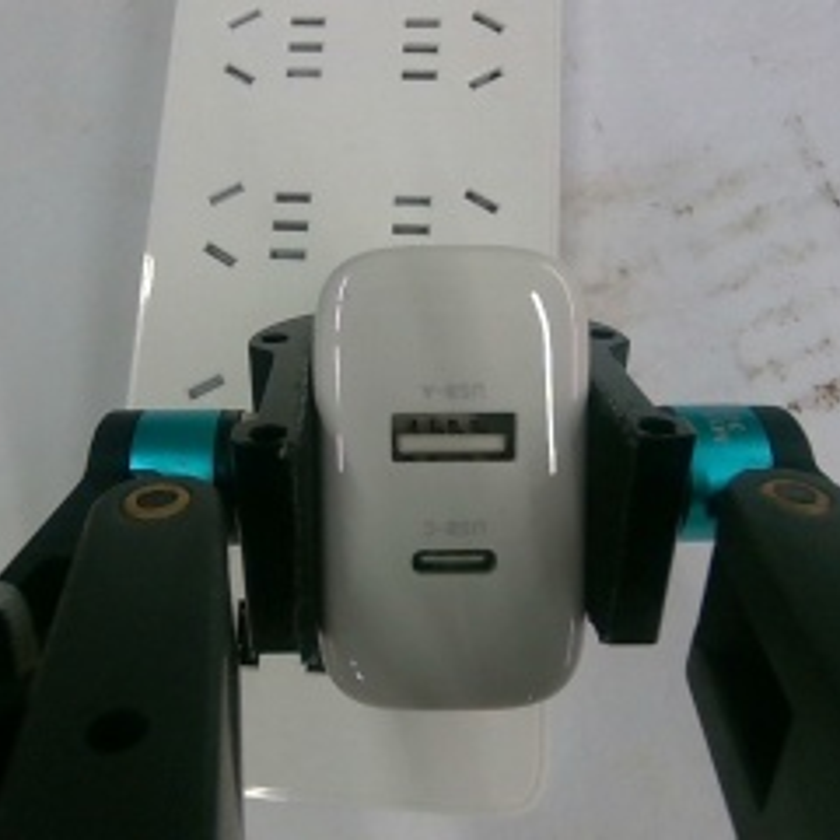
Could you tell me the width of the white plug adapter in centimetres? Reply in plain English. roughly 3.2 cm
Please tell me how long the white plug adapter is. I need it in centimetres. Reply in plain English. 5.7 cm or so.
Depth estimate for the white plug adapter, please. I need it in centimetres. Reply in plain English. 9.4 cm from the camera.
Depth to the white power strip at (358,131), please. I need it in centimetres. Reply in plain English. Roughly 16.2 cm.
